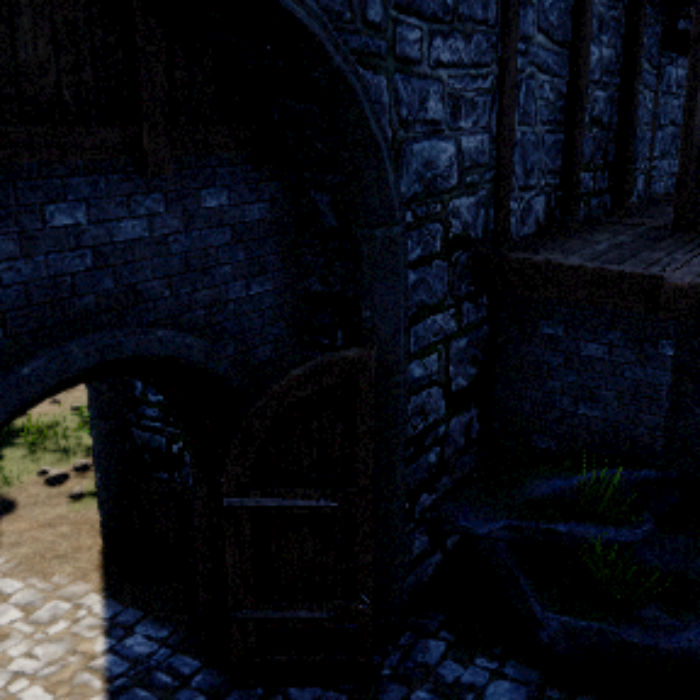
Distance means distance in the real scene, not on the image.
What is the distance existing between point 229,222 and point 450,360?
3.09 meters

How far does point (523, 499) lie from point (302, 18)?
5388 millimetres

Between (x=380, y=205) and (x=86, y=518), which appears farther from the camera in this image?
(x=86, y=518)

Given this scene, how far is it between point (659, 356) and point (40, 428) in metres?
10.7

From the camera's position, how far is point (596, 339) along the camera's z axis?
886 cm

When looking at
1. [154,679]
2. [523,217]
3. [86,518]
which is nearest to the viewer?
[154,679]

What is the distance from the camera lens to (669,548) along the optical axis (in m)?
8.01

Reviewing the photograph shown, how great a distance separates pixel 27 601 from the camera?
994 cm

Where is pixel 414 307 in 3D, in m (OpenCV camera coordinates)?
(0.73, -0.45, 8.06)

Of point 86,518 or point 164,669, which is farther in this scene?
point 86,518

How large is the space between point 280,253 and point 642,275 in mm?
3704

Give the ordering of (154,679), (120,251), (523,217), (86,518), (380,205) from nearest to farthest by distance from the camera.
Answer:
(120,251)
(380,205)
(154,679)
(523,217)
(86,518)

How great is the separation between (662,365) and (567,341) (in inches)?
46.5

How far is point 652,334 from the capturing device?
8425 mm

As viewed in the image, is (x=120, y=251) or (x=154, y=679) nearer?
(x=120, y=251)

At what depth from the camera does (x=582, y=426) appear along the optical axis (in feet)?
30.4

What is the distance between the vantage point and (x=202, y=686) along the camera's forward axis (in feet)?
27.4

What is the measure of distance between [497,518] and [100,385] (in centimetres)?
501

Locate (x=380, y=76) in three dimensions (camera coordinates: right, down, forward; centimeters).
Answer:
(32, -244, 688)

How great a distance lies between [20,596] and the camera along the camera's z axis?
32.9 feet

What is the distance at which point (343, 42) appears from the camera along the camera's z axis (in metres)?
6.40

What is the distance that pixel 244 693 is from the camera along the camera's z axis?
8187 millimetres

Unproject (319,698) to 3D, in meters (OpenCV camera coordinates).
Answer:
(-0.19, 3.39, 8.01)
